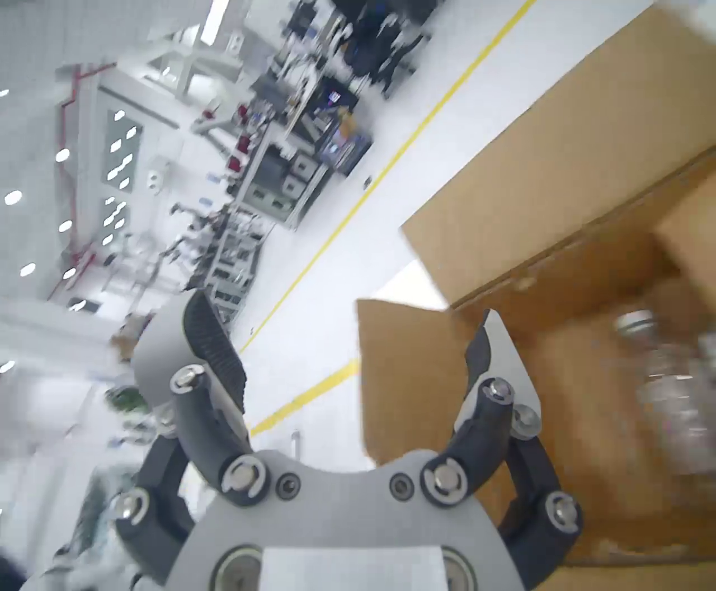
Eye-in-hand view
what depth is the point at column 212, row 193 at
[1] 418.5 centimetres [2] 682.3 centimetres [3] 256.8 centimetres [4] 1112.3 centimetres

2

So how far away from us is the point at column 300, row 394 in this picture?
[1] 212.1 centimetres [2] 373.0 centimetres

1

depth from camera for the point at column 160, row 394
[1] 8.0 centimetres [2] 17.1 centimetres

1

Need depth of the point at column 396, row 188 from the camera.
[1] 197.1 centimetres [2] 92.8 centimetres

1

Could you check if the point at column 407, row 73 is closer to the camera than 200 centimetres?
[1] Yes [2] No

2

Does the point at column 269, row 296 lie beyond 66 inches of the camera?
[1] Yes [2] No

1

